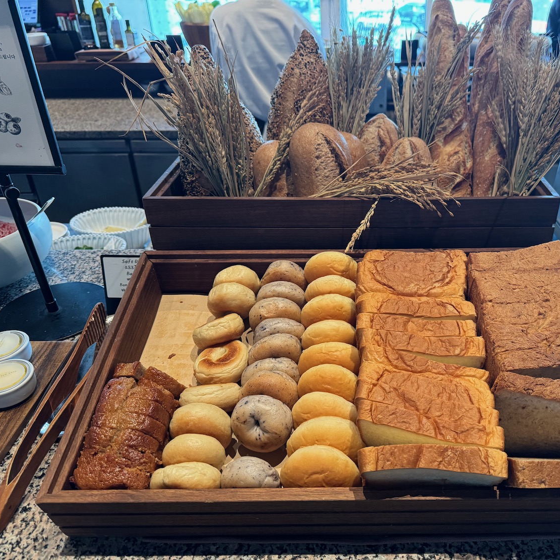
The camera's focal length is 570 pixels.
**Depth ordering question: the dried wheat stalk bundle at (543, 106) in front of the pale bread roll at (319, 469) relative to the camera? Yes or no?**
No

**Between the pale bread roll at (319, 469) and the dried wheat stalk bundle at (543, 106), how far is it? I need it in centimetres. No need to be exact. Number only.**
64

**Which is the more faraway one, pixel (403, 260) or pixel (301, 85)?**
pixel (301, 85)

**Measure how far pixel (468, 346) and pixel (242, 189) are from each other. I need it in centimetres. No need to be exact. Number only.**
48

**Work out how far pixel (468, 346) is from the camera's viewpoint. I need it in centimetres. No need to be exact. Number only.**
71

